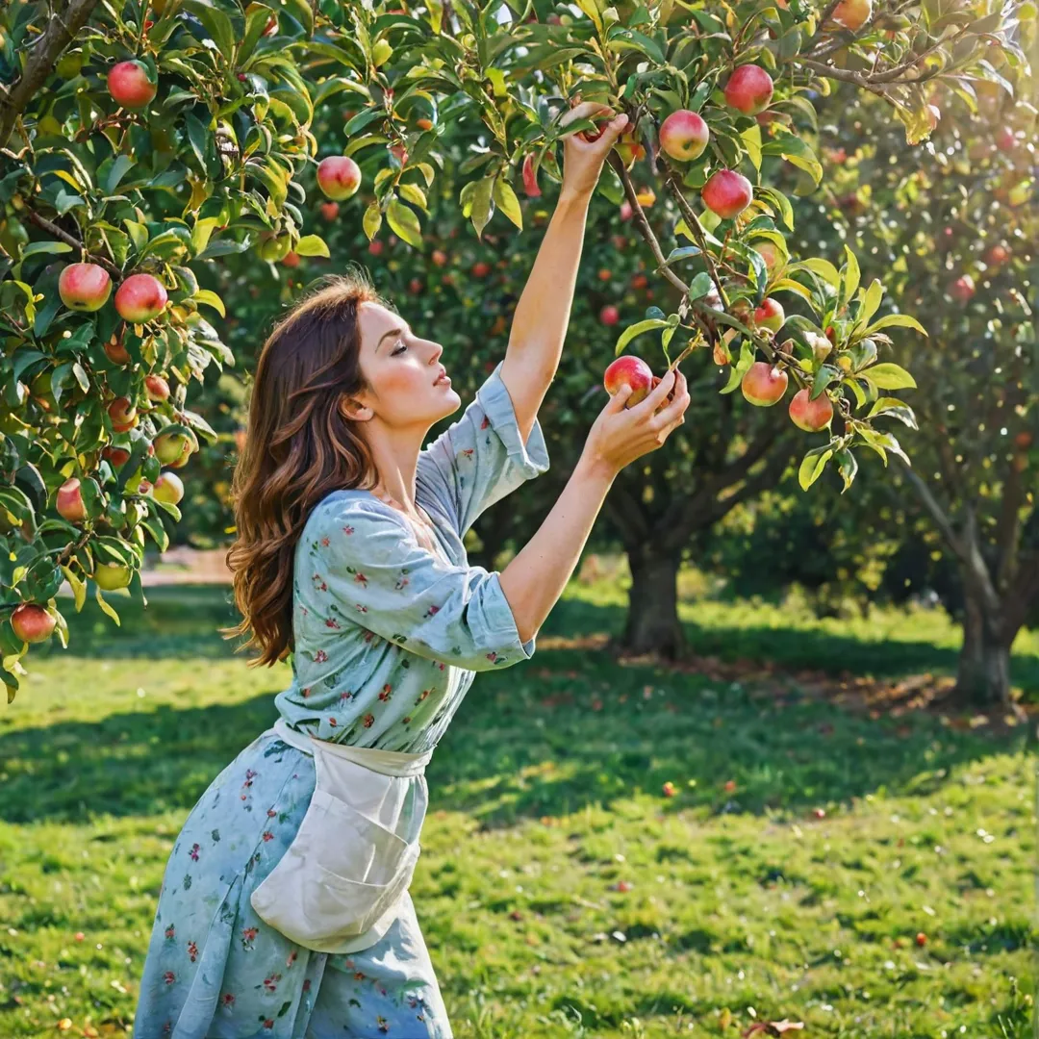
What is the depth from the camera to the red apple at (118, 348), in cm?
239.5
